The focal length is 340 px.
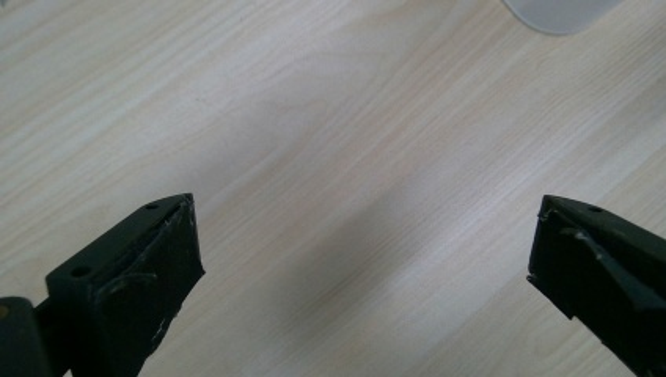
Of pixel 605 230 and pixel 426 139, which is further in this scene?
pixel 426 139

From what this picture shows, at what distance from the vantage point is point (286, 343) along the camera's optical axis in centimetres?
16.2

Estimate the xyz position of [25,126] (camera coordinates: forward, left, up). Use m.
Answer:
(0.167, 0.152, 0.031)

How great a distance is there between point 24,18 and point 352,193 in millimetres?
188

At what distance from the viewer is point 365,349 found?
0.163 metres

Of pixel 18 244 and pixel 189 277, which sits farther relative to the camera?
pixel 18 244

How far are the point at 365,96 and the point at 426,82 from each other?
33 millimetres

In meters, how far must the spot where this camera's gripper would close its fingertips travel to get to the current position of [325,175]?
0.059

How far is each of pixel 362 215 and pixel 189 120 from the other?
9.8 centimetres

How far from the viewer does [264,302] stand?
16.3cm

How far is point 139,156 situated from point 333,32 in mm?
116

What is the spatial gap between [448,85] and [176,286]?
0.156 metres

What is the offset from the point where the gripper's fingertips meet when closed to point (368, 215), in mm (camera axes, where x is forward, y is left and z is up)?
(55, -8, -6)

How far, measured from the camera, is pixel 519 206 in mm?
171

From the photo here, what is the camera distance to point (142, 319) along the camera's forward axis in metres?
0.068

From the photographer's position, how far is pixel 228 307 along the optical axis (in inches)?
6.40

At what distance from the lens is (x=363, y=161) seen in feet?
0.560

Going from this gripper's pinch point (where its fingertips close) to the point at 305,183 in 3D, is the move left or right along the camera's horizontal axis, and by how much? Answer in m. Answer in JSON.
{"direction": "left", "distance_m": 0.023}

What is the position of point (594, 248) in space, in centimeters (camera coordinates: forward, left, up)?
(7.0, -5.4, -1.2)

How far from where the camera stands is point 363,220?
16.8cm

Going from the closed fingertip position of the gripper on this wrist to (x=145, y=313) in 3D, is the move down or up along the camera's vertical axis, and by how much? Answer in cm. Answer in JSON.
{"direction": "down", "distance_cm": 1.8}

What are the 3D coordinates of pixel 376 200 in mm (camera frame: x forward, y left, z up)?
(169, -21, -6)

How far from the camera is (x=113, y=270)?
61mm

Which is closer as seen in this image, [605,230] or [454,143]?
[605,230]

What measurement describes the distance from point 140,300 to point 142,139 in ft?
0.409
